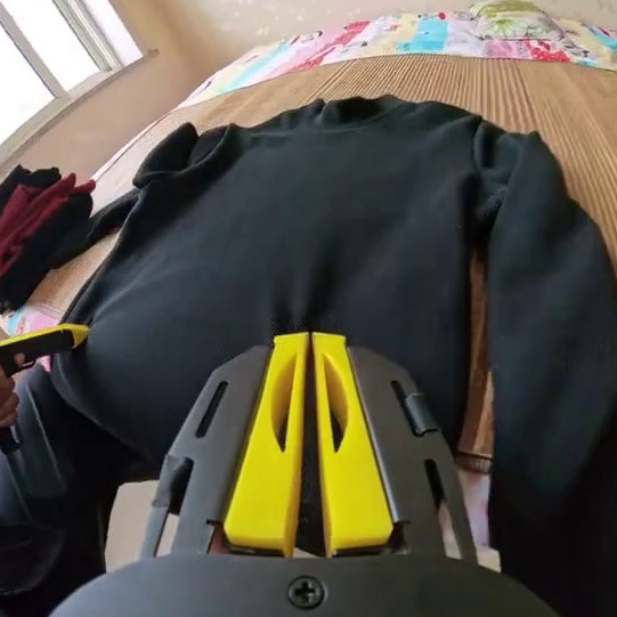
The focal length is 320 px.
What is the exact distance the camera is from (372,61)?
83.9 cm

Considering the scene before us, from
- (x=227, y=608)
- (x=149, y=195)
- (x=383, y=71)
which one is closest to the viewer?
(x=227, y=608)

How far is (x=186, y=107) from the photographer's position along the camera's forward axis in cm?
127.1

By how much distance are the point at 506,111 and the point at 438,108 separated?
0.14 metres

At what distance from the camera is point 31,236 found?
705mm

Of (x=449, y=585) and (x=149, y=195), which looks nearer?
(x=449, y=585)

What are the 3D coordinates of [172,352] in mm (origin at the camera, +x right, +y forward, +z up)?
(-157, 349, -49)

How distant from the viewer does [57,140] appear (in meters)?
1.43

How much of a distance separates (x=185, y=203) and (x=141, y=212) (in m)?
0.08

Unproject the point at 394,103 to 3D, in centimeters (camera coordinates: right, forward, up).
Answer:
(16.7, 56.1, 41.1)

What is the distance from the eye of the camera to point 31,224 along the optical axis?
2.309 ft

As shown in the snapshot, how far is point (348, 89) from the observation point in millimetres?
714

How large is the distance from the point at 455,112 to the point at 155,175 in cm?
56.5

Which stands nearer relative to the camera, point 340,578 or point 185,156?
point 340,578

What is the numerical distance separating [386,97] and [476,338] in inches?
23.06

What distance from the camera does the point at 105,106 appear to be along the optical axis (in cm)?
156.8

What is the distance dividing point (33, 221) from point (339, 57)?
112.6cm

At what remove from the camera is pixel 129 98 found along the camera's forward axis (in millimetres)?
1662

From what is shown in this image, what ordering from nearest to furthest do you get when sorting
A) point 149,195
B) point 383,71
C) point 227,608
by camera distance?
point 227,608 < point 149,195 < point 383,71

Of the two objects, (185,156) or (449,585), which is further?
(185,156)

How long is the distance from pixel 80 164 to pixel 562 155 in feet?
7.22

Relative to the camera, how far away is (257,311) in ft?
1.10

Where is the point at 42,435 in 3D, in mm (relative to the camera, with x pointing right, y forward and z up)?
(-480, 427, -211)
